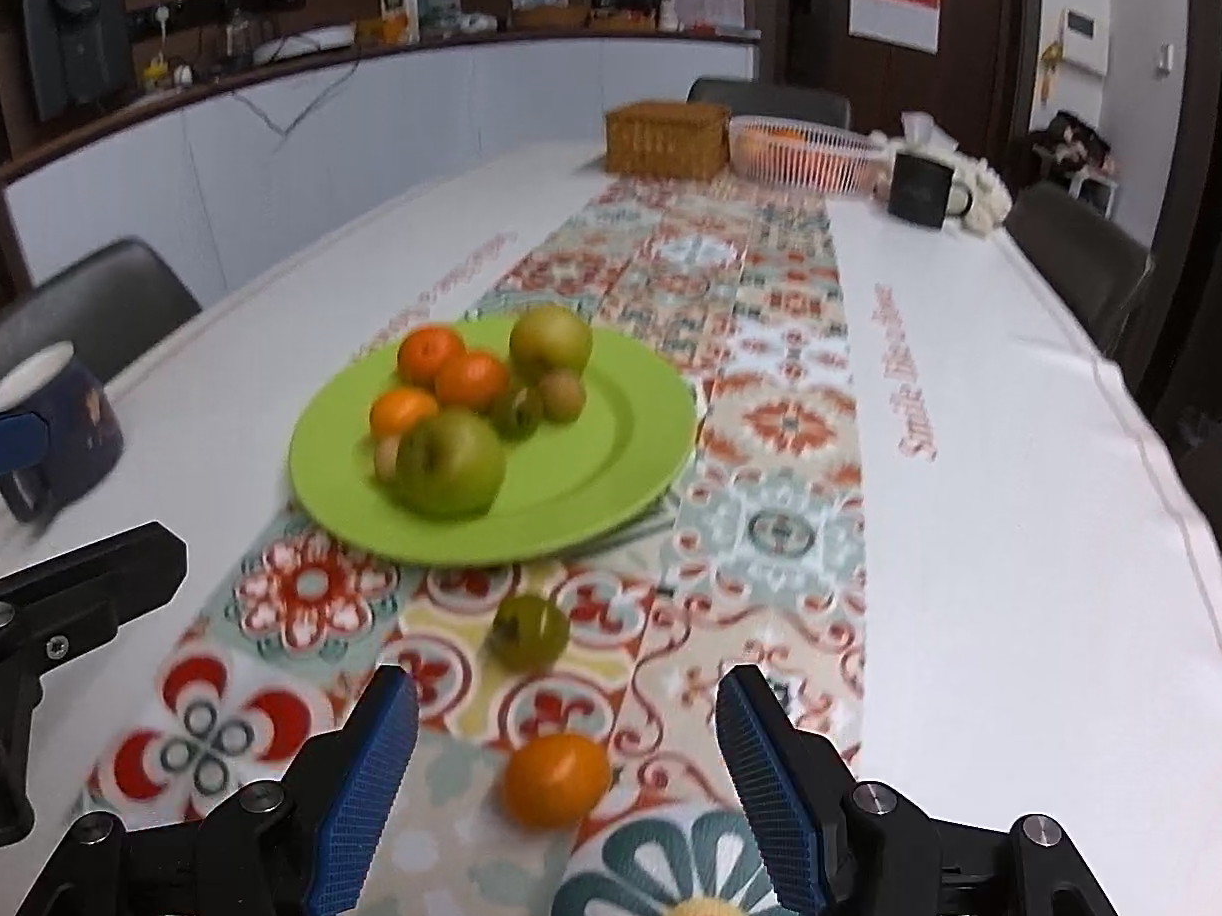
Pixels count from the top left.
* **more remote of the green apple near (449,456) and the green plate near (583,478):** The green plate
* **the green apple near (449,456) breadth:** 4.9 centimeters
